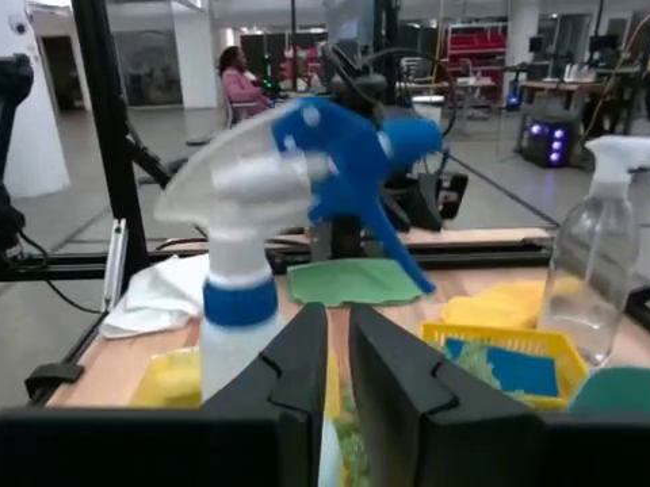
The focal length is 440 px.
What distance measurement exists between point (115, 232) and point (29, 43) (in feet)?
12.619

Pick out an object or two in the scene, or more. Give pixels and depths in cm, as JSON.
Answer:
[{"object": "blue trigger", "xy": [367, 190], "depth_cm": 17.4}]

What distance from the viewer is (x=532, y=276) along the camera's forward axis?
2.421 ft

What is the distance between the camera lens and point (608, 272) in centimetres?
48.3

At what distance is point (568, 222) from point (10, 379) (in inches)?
85.24

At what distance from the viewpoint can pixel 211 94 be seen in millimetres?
5338

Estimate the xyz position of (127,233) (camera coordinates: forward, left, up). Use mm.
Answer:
(702, 322, 16)

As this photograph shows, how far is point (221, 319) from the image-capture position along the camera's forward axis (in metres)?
0.180

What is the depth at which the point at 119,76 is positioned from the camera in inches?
25.27

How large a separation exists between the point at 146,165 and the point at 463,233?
60.8cm

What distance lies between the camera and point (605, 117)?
480.0 centimetres

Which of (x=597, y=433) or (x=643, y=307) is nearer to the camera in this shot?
(x=597, y=433)

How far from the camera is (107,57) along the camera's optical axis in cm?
61.3

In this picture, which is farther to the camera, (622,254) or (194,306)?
(194,306)

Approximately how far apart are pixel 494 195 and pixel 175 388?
410.6 centimetres

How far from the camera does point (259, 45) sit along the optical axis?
4.825 m

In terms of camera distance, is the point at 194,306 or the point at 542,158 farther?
the point at 542,158

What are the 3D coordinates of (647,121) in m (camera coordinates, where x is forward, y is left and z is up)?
(4.766, -3.340, 1.271)
